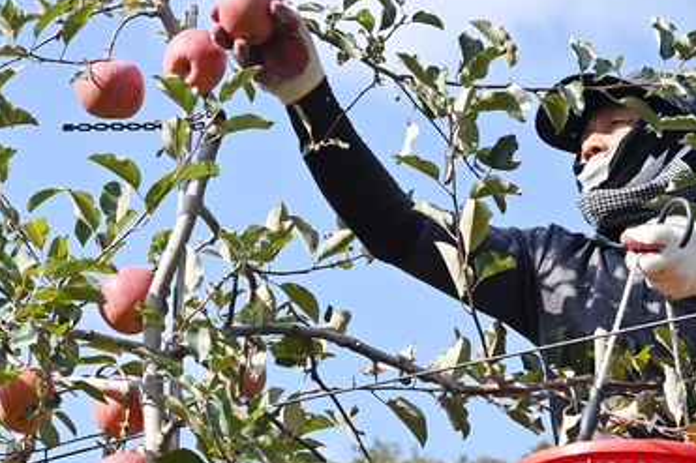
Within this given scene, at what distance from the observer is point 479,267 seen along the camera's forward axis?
2514mm

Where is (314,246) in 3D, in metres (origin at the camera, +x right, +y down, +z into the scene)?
(-0.05, 0.02, 2.63)

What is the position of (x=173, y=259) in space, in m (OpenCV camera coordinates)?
(-0.26, 0.04, 2.43)

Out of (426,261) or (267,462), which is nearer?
(267,462)

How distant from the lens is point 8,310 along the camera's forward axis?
7.00 feet

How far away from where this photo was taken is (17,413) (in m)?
2.39

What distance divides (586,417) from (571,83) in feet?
2.25

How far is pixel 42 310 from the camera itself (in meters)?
2.09

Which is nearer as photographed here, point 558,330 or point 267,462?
point 267,462

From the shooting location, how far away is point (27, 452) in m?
2.47

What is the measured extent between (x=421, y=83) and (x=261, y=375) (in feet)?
1.71

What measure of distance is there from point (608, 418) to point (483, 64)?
55 centimetres

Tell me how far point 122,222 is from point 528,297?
3.59ft

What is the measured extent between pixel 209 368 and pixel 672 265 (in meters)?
0.66

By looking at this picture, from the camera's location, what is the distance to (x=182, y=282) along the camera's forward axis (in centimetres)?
238

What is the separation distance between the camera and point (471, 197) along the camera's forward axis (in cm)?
224

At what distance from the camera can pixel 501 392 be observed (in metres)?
2.44

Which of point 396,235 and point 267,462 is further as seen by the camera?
point 396,235

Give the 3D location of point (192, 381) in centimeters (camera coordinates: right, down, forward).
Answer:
(-20, 19, 207)

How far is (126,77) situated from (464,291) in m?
0.67

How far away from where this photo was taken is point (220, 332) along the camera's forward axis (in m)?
2.36
